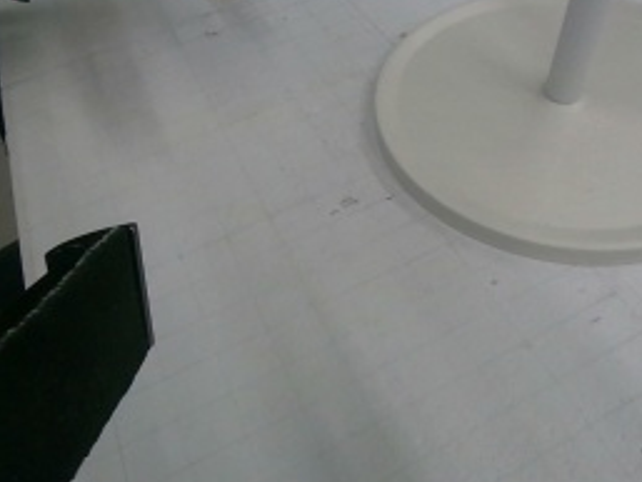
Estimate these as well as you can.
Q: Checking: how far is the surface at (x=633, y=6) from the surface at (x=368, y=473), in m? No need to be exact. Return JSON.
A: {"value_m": 0.32}
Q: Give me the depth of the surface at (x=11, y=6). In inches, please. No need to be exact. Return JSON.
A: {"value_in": 17}
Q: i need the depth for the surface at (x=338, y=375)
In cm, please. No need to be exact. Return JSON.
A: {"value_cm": 23}
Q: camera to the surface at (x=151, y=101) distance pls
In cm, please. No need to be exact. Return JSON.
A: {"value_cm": 35}
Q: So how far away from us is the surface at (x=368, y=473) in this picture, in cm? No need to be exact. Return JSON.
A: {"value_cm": 20}
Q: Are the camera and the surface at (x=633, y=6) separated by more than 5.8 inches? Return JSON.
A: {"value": true}
